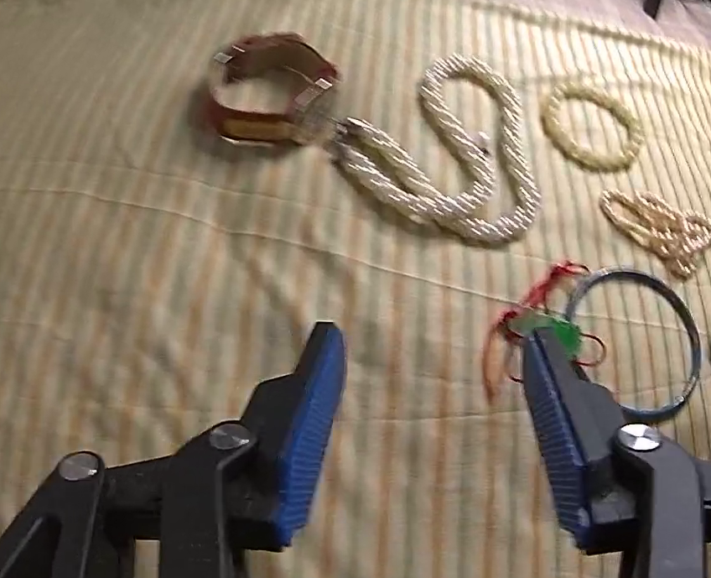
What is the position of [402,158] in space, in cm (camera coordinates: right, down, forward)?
(2.0, -5.6, 21.8)

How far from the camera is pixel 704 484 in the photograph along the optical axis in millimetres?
67

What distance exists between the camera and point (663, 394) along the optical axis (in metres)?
0.19

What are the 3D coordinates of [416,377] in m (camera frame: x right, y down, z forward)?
(0.021, 0.032, 0.183)

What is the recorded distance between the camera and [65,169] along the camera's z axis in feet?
0.64

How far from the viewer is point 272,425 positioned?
0.289 feet

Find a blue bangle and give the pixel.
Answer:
[691, 330]

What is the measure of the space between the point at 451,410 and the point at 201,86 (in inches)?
6.98

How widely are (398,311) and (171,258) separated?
0.288 ft

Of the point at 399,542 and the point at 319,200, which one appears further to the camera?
the point at 319,200

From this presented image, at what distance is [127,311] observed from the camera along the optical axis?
177 mm

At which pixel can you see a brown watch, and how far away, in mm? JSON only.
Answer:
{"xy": [267, 97], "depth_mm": 226}

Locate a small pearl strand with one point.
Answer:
[661, 223]

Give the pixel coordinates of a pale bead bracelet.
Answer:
[628,148]

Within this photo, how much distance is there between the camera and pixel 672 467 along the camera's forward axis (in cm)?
6.6

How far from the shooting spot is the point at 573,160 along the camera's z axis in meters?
0.24

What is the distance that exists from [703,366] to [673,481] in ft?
0.56

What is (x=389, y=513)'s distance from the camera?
0.536ft

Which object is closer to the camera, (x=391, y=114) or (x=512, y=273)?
(x=512, y=273)

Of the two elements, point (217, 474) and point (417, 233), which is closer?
point (217, 474)

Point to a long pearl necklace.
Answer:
(479, 185)

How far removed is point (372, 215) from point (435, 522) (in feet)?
0.40
